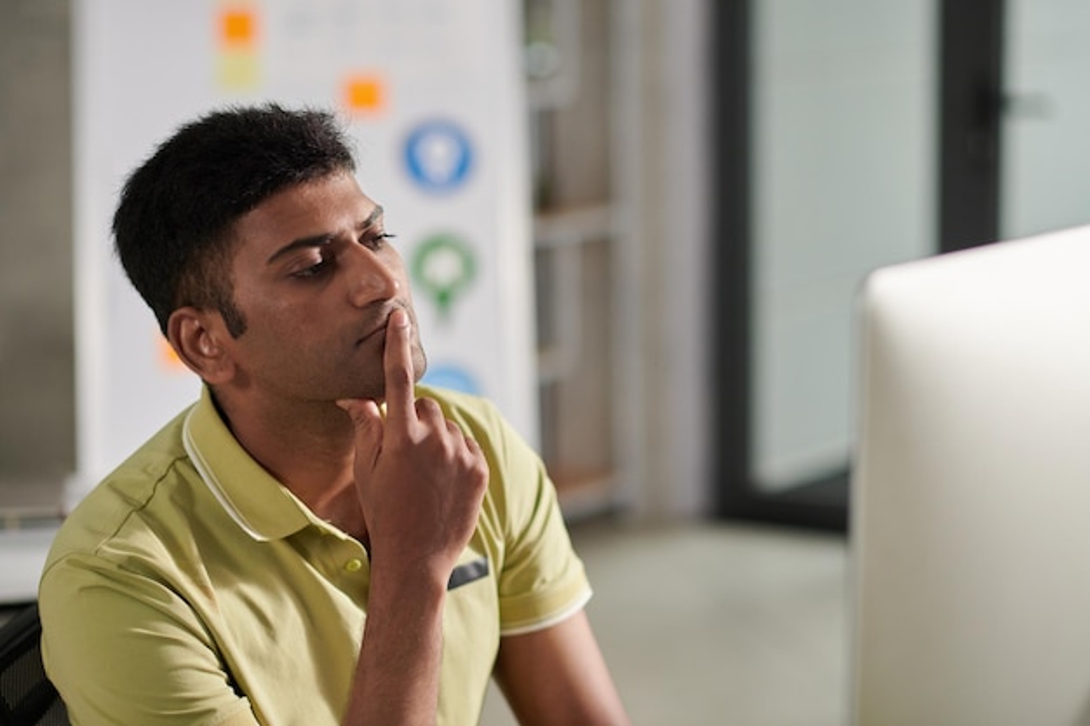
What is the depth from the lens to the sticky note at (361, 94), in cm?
365.2
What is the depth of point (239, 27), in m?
3.502
